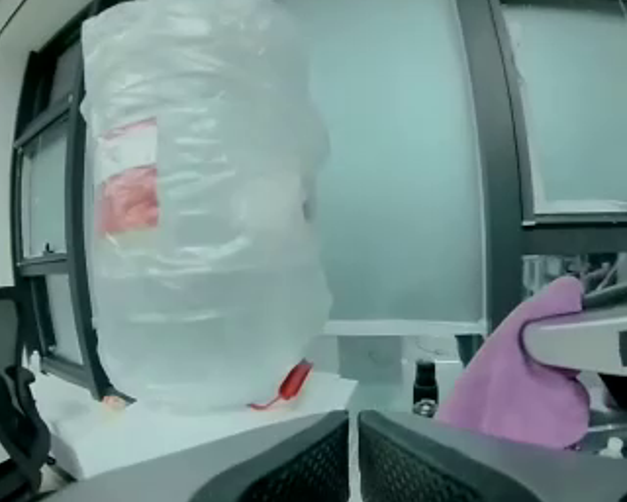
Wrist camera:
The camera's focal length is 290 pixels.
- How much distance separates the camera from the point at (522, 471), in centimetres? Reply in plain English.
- The point at (522, 471) lies at roughly 5.2 centimetres from the camera.
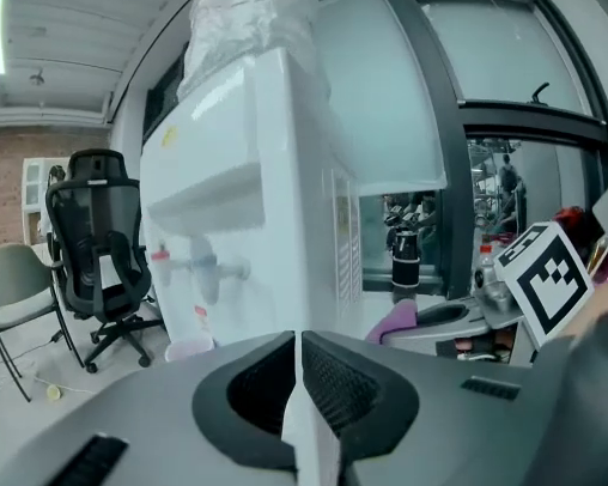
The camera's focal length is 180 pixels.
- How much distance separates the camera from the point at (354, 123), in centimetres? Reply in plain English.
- The point at (354, 123) lies at roughly 68.9 centimetres from the camera.
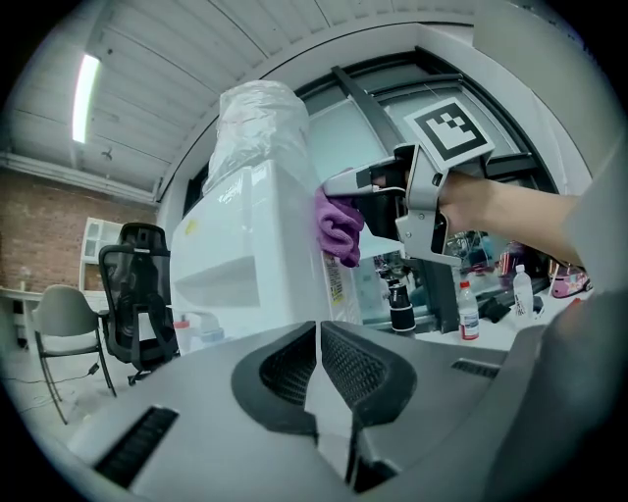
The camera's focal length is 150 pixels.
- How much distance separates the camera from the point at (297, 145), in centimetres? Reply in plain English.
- The point at (297, 145) lies at roughly 29.0 centimetres from the camera.
